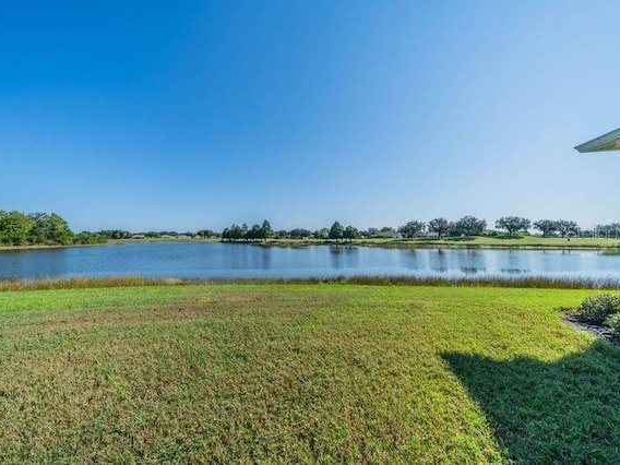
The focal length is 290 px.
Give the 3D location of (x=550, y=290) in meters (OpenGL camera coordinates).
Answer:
(7.29, -1.79, -9.17)

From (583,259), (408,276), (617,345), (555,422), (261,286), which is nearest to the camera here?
(555,422)

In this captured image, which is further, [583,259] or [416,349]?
[583,259]

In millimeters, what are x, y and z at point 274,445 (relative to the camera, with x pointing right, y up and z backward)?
(-266, -1581, -2155)

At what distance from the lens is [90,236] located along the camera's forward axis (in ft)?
215

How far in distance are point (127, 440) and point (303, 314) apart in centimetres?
366

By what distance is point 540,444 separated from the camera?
2.18 meters

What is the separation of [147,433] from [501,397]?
10.2 feet

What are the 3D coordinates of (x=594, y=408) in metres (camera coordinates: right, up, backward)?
(2.42, -1.51, -2.59)

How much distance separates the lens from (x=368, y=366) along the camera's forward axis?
3.43 m

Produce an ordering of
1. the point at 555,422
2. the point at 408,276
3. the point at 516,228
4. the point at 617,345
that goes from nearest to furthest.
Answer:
the point at 555,422, the point at 617,345, the point at 408,276, the point at 516,228

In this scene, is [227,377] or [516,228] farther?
[516,228]

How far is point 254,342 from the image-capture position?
419 centimetres

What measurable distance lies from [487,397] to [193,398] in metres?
2.75

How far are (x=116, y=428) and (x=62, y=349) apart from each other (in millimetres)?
2327

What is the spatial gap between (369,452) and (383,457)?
10 cm

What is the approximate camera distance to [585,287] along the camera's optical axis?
36.8ft

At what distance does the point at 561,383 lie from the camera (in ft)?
9.93

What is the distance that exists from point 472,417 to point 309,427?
1360mm

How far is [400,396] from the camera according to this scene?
2788 mm

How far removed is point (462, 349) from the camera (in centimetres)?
392

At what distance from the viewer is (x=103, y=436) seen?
7.37 feet

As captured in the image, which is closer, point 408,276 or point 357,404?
point 357,404
